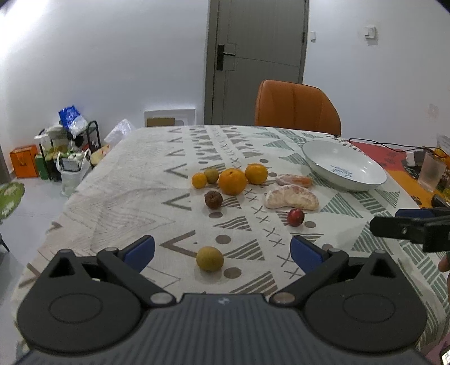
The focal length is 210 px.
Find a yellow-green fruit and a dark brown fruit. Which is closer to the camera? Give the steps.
Yellow-green fruit: pixel (209, 258), depth ≈ 19.6 cm
Dark brown fruit: pixel (213, 200), depth ≈ 28.4 cm
Depths: 19.6 < 28.4
Answer: yellow-green fruit
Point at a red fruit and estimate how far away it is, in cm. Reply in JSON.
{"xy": [295, 217], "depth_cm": 26.0}
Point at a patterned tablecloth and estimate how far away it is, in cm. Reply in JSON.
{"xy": [157, 180], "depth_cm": 34.0}
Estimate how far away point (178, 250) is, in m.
0.221
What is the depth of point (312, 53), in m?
1.424
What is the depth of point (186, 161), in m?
0.395
